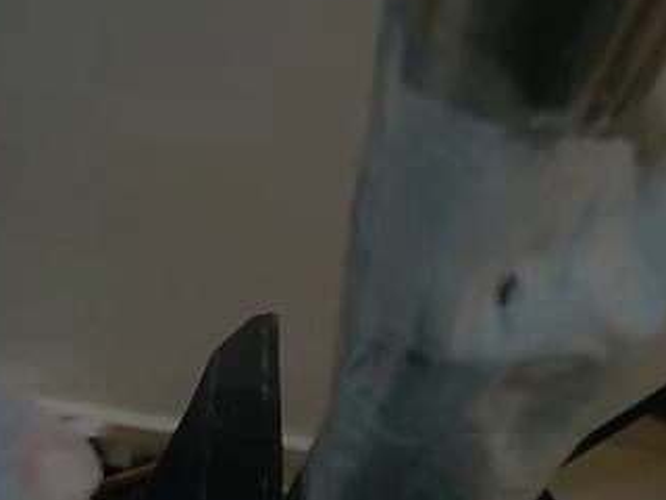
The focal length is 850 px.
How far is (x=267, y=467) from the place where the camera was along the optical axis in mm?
71

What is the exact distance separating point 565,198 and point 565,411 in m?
0.016

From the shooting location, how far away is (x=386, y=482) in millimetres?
61

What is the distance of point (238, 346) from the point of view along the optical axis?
0.284ft

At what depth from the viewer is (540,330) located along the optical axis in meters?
0.059

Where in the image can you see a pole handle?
[504, 373]

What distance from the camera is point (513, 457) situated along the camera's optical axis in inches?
2.46

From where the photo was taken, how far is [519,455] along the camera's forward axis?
0.206ft

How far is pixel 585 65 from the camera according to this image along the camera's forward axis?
55 mm

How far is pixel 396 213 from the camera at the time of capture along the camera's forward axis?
6.1 centimetres

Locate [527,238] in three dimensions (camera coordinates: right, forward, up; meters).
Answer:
(0.013, 0.058, 0.001)

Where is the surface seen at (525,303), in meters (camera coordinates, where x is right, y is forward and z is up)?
(0.013, 0.059, -0.004)
